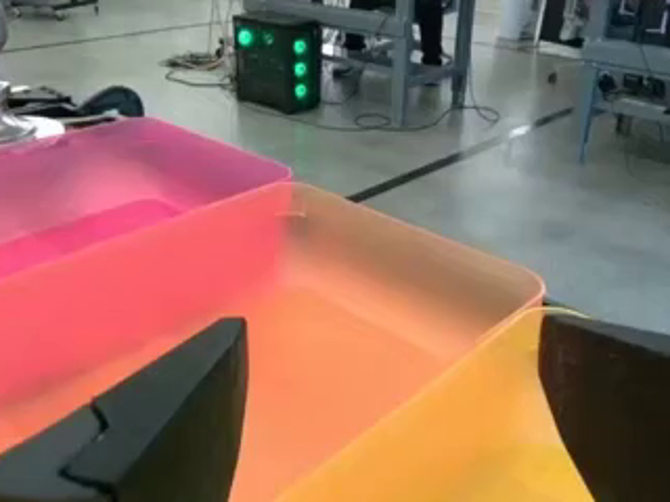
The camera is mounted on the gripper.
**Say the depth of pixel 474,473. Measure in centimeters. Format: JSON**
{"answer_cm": 30.3}

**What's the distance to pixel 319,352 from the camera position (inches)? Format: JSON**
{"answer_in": 15.1}

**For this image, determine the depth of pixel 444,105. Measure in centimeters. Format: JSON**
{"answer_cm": 379.1}

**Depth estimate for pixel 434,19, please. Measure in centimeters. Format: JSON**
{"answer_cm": 351.3}

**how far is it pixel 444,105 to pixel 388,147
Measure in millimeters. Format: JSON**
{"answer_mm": 760}

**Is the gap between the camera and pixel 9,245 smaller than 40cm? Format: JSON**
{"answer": false}

